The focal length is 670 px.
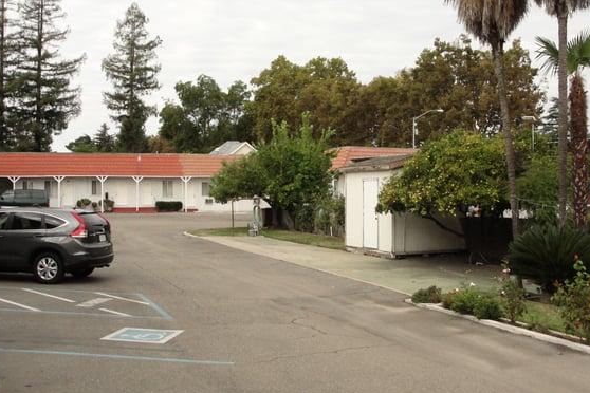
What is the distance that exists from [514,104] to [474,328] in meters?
38.9

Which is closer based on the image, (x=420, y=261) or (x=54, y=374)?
(x=54, y=374)

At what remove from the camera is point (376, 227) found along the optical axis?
2046 cm

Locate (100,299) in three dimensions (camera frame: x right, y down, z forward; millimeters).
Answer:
(-3585, 1905, 12299)

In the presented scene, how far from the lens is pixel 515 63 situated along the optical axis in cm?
4677

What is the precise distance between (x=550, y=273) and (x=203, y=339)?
7.16 metres

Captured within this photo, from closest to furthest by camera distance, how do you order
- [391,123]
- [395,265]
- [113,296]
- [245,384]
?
[245,384] → [113,296] → [395,265] → [391,123]

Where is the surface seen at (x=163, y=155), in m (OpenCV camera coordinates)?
(-10.48, -3.24, 52.95)

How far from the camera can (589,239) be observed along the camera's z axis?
12578 mm

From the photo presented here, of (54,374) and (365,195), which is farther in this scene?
(365,195)

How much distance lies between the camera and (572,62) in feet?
47.3

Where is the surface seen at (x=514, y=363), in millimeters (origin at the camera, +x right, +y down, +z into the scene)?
(2627, 2007, 8007)

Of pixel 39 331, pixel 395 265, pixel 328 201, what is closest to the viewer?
pixel 39 331

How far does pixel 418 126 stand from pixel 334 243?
89.6ft

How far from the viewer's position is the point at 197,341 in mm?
8806

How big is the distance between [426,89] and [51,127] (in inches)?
1703

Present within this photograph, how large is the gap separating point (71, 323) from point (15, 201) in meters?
30.5

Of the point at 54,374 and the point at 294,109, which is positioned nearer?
the point at 54,374

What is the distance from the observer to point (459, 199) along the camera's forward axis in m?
16.3

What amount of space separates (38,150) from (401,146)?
128 feet

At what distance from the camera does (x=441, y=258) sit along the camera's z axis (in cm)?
2007

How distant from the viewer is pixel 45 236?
13.9 metres

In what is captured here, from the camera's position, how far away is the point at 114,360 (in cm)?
769
